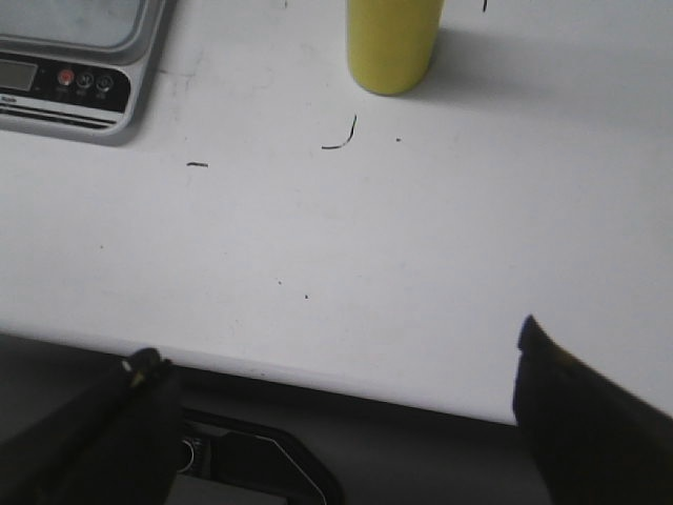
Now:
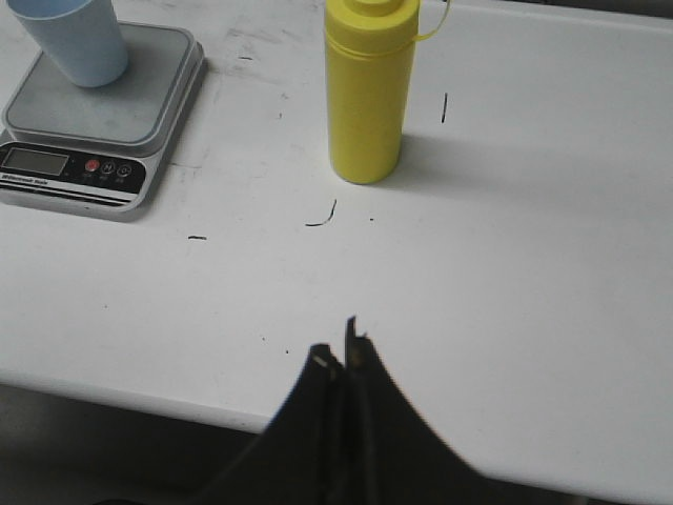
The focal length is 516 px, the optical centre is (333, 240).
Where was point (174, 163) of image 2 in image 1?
[162, 70]
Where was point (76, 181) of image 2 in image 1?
[49, 98]
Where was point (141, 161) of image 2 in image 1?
[123, 70]
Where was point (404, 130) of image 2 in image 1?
[440, 25]
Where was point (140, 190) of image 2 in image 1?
[126, 108]
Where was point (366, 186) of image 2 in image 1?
[392, 98]
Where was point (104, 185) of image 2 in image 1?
[83, 102]
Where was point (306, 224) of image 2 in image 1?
[322, 147]
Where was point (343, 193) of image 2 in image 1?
[364, 106]
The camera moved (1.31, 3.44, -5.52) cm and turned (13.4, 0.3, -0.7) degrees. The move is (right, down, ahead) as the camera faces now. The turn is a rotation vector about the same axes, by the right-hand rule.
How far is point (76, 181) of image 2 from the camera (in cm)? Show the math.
Same point in image 1: (49, 98)
Lens distortion: small
With the camera's turn undone = (49, 98) rotated by (-13.4, -0.3, 0.7) degrees = (57, 219)
Parallax in y = 219 - 181 = 38 px
Pixels from centre = 219 - 240 = -21 px
Depth = (focal length × move down - pixels from centre × move ahead) / parallax = (516 × 3.44 - (-21) × (-5.52)) / 38 = (1775.04 - 115.92) / 38 = 1659.12 / 38 = 43.7 cm
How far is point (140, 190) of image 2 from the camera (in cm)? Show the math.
Same point in image 1: (126, 108)
Lens distortion: small
With the camera's turn undone = (126, 108) rotated by (-13.4, -0.3, 0.7) degrees = (130, 229)
Parallax in y = 229 - 190 = 39 px
Pixels from centre = 229 - 240 = -11 px
Depth = (focal length × move down - pixels from centre × move ahead) / parallax = (516 × 3.44 - (-11) × (-5.52)) / 39 = (1775.04 - 60.72) / 39 = 1714.32 / 39 = 44.0 cm
